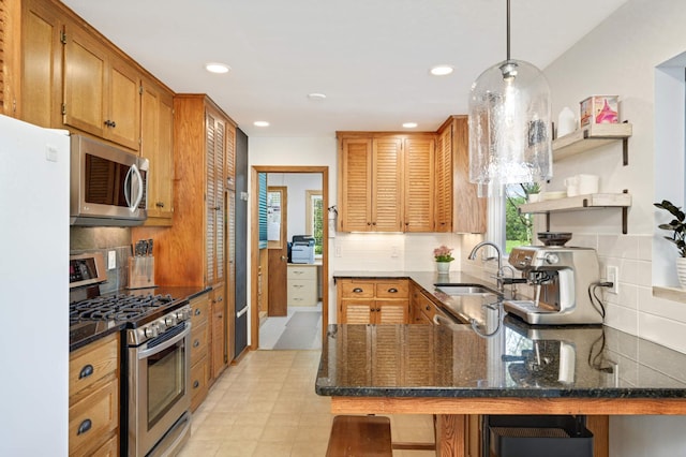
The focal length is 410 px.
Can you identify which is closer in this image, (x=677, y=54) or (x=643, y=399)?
(x=643, y=399)

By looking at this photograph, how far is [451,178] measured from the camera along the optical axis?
3865 mm

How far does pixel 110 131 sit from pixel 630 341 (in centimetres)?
281

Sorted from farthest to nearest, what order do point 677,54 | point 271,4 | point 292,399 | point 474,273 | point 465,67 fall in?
point 474,273
point 292,399
point 465,67
point 271,4
point 677,54

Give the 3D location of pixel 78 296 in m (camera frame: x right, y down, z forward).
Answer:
(-1.56, 0.40, 2.44)

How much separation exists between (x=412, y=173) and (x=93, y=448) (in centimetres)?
353

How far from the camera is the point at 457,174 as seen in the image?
3816 millimetres

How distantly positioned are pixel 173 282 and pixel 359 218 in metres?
1.97

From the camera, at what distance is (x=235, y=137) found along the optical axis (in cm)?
417

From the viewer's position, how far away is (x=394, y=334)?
6.00 ft

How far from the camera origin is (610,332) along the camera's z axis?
187cm

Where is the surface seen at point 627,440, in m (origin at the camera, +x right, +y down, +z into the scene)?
(1.23, 0.91, 1.78)

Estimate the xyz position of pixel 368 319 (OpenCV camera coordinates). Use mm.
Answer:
(254, 912, 4160)

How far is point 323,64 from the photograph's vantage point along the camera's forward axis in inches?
102

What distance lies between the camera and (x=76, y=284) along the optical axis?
7.73 feet

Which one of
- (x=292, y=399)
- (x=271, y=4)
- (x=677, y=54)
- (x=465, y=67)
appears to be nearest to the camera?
(x=677, y=54)

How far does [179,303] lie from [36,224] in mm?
1367

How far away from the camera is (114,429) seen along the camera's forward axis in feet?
6.45

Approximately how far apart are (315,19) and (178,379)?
7.28 ft

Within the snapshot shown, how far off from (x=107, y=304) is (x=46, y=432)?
112 centimetres

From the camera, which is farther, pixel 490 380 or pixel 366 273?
pixel 366 273

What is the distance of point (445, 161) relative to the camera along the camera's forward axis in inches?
160

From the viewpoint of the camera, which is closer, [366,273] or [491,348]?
[491,348]
